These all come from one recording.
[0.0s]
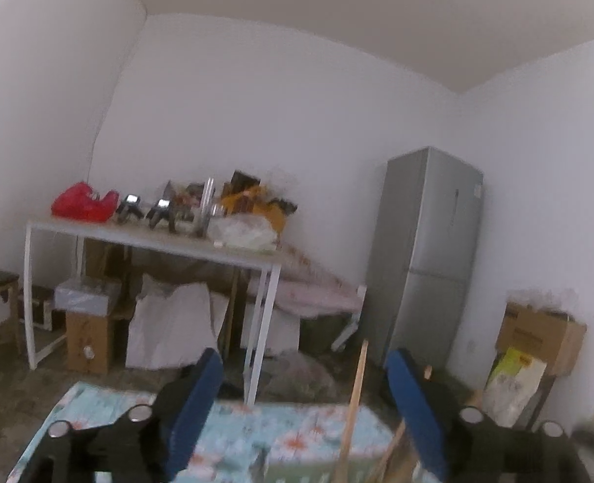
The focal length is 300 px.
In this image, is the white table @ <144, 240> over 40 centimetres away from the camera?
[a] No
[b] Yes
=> b
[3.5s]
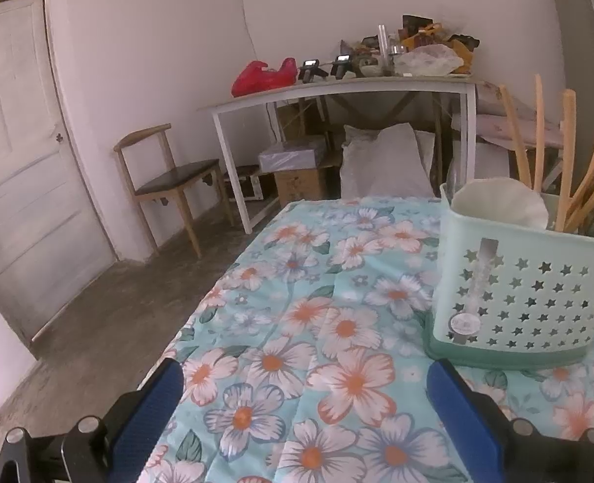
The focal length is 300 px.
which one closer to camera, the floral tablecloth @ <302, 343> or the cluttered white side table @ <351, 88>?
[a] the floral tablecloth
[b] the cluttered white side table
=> a
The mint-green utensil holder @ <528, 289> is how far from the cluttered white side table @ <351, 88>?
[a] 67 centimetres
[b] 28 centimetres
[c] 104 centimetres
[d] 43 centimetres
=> c
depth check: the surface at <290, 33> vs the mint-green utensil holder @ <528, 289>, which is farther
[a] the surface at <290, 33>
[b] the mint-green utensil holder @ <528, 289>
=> a
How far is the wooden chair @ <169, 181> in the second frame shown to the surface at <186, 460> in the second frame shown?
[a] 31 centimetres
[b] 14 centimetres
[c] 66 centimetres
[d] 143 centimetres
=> d
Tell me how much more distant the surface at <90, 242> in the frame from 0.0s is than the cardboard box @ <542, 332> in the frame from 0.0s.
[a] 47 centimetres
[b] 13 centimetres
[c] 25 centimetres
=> a
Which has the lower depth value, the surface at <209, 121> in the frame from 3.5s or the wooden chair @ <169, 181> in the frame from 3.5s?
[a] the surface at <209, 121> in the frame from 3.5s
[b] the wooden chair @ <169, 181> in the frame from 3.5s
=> b
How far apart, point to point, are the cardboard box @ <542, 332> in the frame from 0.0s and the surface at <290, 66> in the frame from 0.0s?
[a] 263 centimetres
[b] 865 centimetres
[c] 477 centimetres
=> a
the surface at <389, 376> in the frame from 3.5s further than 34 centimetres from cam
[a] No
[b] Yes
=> a
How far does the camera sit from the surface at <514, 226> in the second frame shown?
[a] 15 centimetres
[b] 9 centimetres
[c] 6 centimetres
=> a
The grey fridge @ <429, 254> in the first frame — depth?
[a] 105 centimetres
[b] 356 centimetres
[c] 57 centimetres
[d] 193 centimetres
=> d
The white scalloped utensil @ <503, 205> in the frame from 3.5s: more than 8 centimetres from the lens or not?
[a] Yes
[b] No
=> a
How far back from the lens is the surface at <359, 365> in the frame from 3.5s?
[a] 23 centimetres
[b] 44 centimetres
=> a
